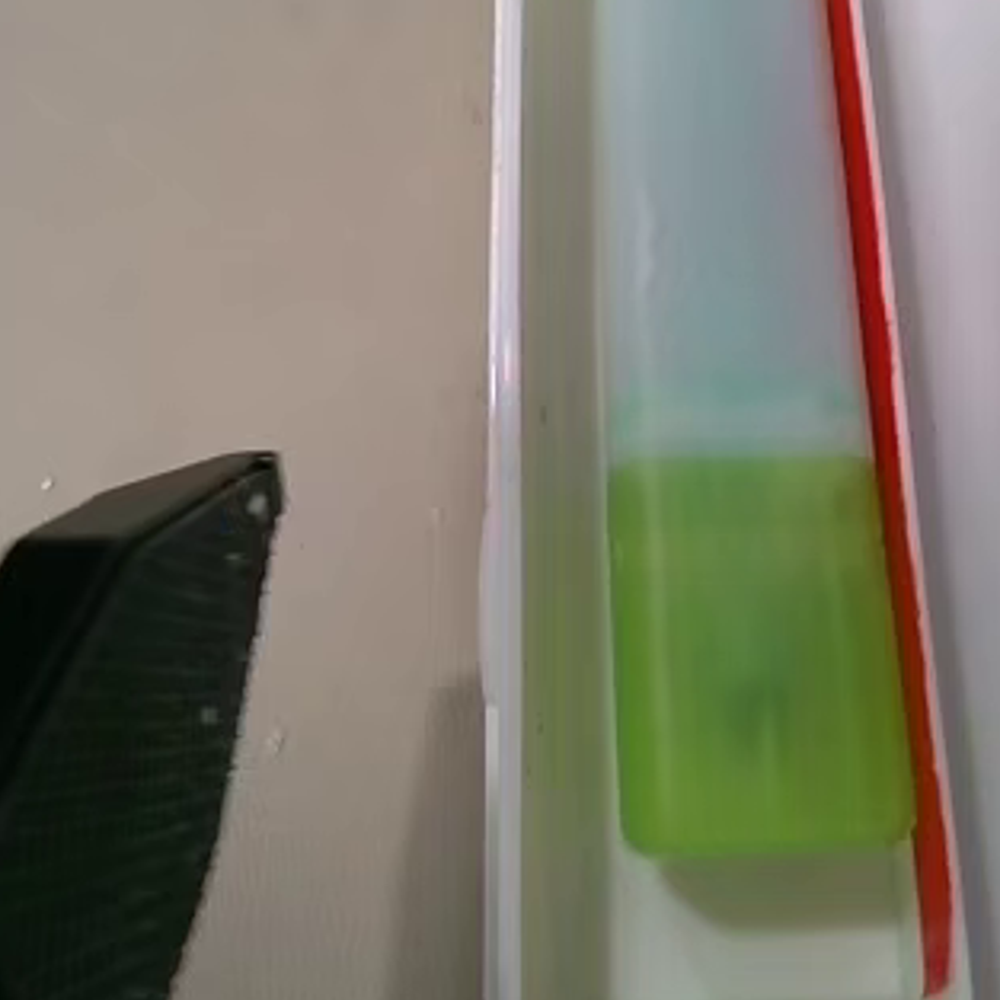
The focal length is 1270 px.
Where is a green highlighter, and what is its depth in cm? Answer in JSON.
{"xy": [761, 714], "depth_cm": 11.6}
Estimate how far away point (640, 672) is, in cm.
11.9
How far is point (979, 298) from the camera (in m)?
0.147
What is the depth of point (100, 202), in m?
0.158
